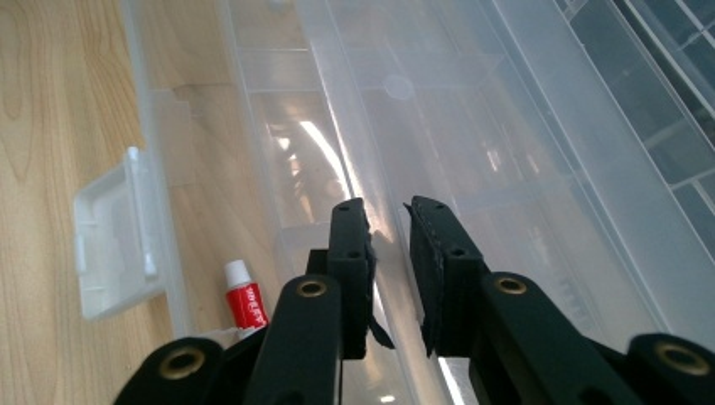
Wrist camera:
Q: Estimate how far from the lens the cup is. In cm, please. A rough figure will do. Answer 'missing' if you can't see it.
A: missing
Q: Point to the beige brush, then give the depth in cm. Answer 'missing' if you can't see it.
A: missing
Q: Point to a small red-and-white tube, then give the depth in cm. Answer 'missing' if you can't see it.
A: [247, 304], 23 cm
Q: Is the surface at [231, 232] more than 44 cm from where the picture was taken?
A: no
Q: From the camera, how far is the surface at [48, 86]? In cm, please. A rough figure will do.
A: 27 cm
